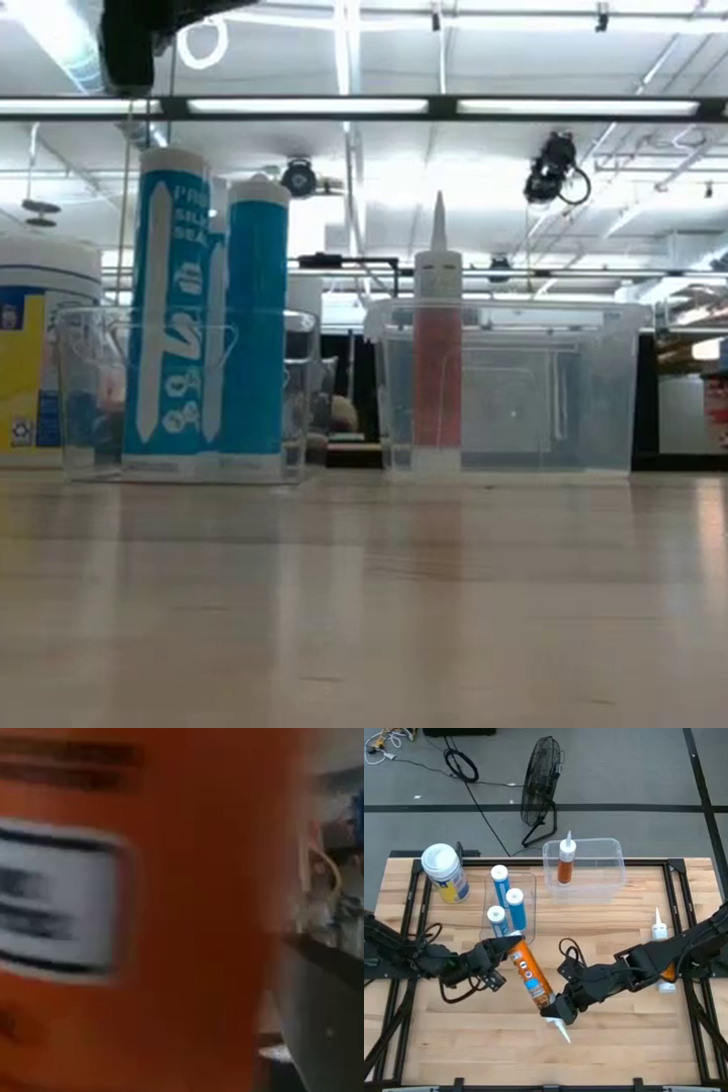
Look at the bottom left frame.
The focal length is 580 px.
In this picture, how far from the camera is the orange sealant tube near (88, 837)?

around 0.069 m

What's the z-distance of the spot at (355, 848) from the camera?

around 3.118 m

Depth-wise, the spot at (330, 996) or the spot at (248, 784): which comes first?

the spot at (248, 784)

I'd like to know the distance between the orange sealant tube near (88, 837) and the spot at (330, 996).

around 0.046 m

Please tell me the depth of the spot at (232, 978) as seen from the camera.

around 0.082 m

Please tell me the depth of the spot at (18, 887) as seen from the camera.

around 0.070 m

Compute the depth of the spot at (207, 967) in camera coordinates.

around 0.079 m

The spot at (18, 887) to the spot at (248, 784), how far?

around 0.031 m

